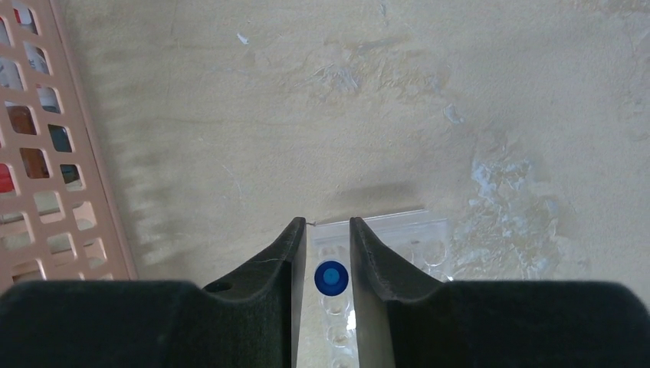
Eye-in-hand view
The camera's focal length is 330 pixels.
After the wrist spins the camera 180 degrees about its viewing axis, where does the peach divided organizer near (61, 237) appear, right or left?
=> right
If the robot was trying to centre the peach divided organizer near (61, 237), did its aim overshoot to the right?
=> yes
